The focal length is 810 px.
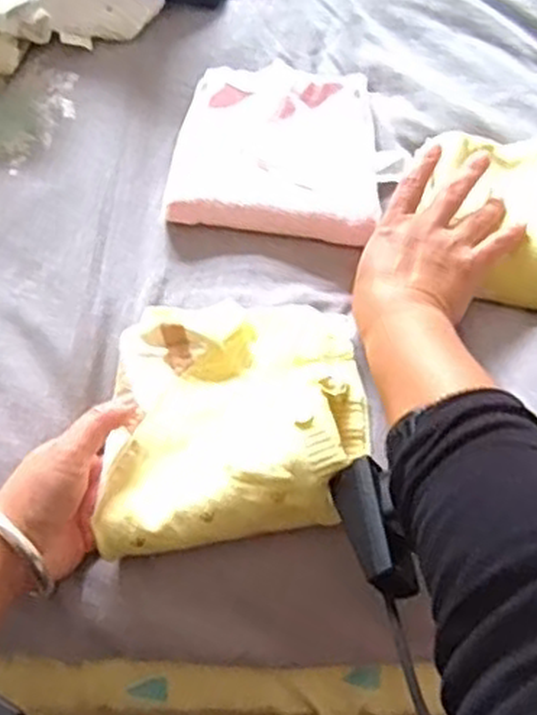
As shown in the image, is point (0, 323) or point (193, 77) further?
point (193, 77)

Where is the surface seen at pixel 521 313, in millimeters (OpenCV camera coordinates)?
(171, -30, 552)

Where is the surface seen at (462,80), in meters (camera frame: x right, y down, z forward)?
(0.158, -0.226, 0.657)

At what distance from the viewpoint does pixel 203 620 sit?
1.582 ft

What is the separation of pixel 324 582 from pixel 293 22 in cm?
46.7

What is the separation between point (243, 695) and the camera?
1.634 feet

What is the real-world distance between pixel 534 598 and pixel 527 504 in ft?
0.143

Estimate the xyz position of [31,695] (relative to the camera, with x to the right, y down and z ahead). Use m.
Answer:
(-0.141, 0.201, 0.487)

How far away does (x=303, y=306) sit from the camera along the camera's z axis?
543 millimetres

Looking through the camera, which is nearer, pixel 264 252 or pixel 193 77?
pixel 264 252

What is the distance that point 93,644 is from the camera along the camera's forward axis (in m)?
0.472

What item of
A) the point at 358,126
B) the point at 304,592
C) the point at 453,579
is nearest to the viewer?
the point at 453,579

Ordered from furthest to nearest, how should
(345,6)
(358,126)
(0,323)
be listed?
(345,6) > (358,126) > (0,323)

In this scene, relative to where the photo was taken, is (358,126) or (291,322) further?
(358,126)

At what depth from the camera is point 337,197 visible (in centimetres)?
57.3

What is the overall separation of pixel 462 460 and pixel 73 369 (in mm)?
274

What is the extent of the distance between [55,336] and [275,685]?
0.851ft

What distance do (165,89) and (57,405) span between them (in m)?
0.285

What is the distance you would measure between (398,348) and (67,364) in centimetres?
21.5

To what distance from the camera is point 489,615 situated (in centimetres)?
31.0

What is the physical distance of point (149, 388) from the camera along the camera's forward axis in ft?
1.629

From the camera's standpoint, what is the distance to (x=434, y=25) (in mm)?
690

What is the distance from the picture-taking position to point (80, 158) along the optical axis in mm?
601
